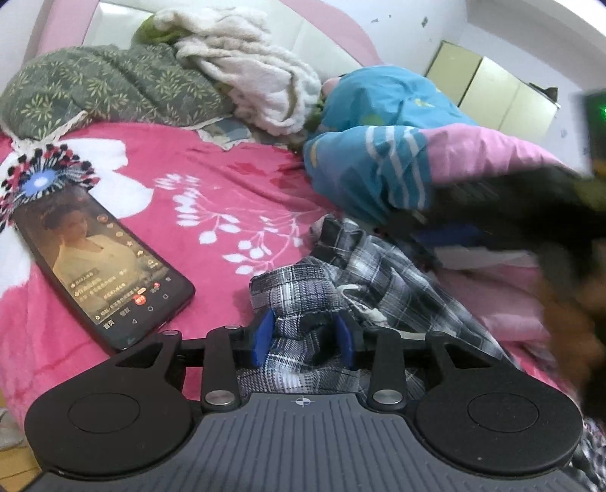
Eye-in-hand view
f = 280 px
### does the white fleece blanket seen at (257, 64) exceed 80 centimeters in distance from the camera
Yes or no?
No.

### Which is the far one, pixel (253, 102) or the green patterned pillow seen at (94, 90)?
pixel (253, 102)

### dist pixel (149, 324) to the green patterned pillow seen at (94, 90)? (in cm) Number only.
38.6

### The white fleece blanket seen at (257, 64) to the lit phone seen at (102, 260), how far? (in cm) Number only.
46.1

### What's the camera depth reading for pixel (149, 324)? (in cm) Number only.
14.2

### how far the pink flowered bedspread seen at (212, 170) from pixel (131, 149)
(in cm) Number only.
12.0

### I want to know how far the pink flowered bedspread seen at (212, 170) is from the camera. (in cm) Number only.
37.6

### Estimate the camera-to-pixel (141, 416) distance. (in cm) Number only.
5.2

